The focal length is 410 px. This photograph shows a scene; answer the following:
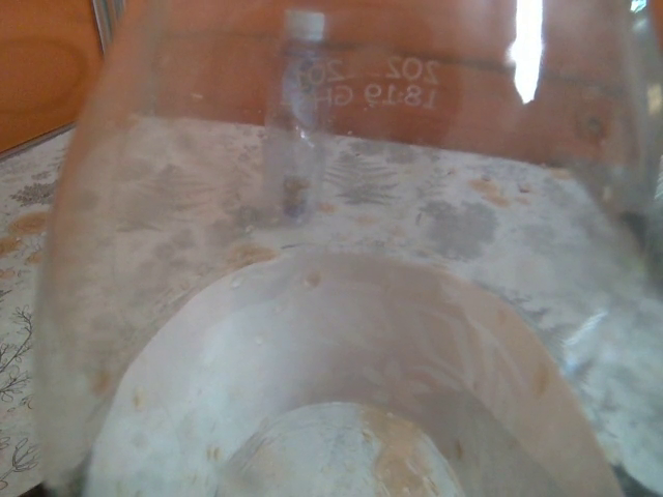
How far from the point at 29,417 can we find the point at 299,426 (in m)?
0.141

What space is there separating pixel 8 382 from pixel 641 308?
45.9 centimetres

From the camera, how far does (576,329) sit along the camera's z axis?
0.308 meters

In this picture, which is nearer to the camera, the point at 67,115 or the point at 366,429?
the point at 366,429

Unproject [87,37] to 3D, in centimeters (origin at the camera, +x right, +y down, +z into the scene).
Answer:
(-37.5, -32.2, 61.2)

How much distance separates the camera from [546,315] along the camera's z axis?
318 millimetres

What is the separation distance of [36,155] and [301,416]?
456 mm

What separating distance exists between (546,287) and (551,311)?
0.032 m

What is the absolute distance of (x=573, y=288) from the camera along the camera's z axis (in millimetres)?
351

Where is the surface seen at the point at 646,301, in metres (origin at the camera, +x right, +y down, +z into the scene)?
(0.273, 0.047, 0.346)

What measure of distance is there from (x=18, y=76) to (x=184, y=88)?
345mm

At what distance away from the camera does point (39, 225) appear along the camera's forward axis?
35.4cm

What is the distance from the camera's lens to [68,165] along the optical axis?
1.421 ft

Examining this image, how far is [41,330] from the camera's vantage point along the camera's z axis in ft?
0.842

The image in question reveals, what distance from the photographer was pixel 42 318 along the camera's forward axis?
0.266m

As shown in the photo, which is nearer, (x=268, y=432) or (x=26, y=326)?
(x=268, y=432)

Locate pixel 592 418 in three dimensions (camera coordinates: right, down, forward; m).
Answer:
(0.157, 0.103, 0.242)

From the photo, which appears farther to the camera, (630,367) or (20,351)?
(630,367)

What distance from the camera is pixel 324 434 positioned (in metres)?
0.218

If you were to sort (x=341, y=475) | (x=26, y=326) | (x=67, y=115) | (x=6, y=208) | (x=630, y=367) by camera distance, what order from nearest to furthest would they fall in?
(x=341, y=475)
(x=26, y=326)
(x=630, y=367)
(x=6, y=208)
(x=67, y=115)

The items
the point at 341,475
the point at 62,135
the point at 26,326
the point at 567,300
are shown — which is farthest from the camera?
the point at 62,135

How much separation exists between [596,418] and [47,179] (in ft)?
1.727

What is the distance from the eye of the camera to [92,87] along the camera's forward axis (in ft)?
2.089
